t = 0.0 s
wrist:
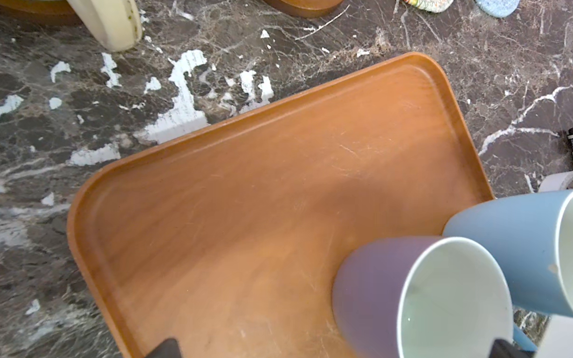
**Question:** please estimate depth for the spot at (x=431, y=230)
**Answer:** I'd estimate 26.4 centimeters.

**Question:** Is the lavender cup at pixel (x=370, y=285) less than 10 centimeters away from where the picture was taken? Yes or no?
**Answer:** no

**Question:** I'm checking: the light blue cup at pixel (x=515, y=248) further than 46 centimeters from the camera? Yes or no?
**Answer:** no

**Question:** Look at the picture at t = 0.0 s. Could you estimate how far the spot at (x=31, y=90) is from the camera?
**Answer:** Somewhere near 19.7 centimeters.

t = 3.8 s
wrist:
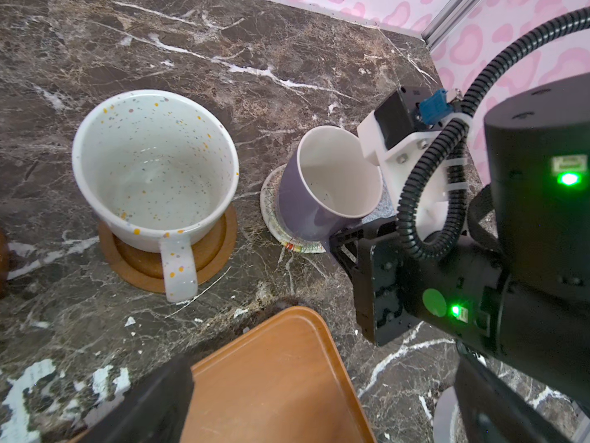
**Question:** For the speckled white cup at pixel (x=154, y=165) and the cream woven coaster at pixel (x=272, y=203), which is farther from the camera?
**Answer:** The cream woven coaster is the farther one.

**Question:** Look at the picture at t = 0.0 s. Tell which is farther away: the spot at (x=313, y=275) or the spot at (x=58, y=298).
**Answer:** The spot at (x=313, y=275), I'd say.

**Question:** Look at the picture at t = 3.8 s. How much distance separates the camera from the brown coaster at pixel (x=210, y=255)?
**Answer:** Looks like 26.8 centimeters.

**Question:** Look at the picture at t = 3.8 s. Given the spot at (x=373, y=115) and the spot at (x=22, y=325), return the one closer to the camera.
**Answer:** I'd say the spot at (x=373, y=115).

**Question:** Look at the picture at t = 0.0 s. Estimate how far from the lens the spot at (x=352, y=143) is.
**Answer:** About 25.1 centimeters from the camera.

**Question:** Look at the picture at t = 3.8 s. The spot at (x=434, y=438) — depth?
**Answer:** The spot at (x=434, y=438) sits about 30.9 centimeters away.

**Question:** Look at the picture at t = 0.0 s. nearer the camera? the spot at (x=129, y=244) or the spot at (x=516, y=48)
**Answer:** The closer one is the spot at (x=129, y=244).

